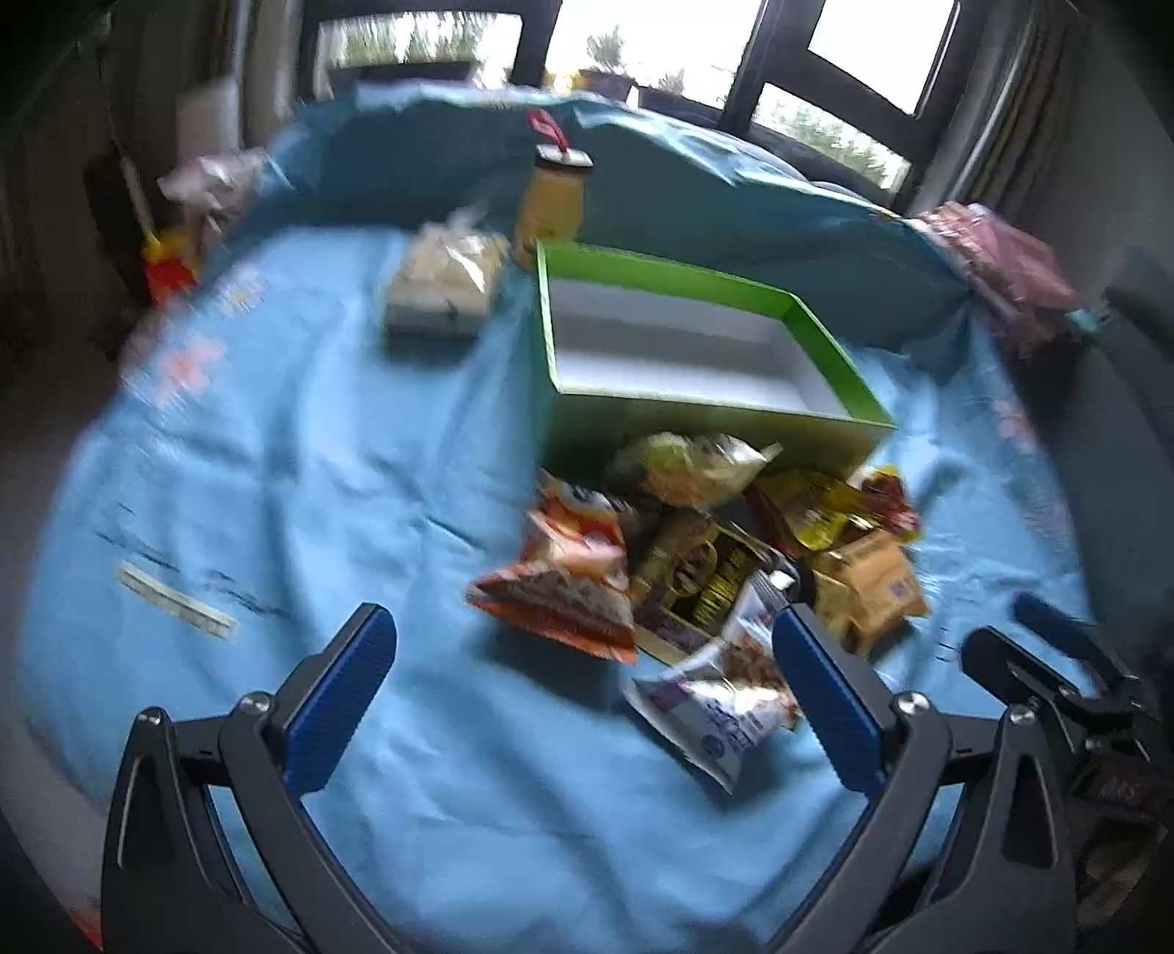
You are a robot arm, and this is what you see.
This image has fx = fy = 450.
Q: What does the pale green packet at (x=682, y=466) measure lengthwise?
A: That's around 8.0cm.
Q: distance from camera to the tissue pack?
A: Somewhere near 31.8cm.
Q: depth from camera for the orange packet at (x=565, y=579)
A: 19.5cm from the camera.
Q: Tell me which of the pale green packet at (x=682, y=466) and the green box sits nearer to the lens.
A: Going with the pale green packet.
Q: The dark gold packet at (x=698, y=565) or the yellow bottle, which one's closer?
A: The dark gold packet is nearer the lens.
